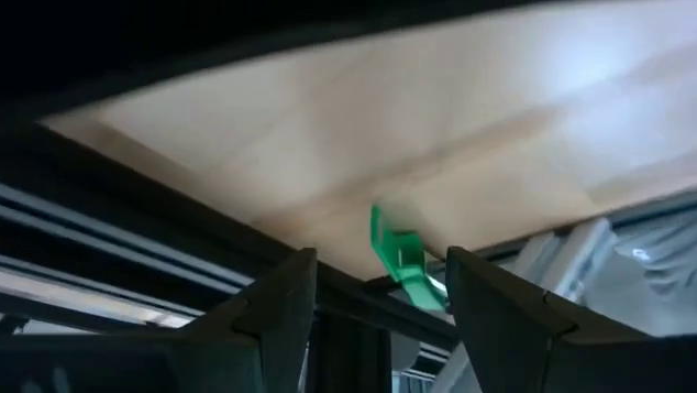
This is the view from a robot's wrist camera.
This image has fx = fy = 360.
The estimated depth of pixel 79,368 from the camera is 3.5 cm.
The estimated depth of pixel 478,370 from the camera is 8.4 cm.
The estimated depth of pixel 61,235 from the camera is 12.9 cm.
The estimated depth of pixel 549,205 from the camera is 13.4 cm.
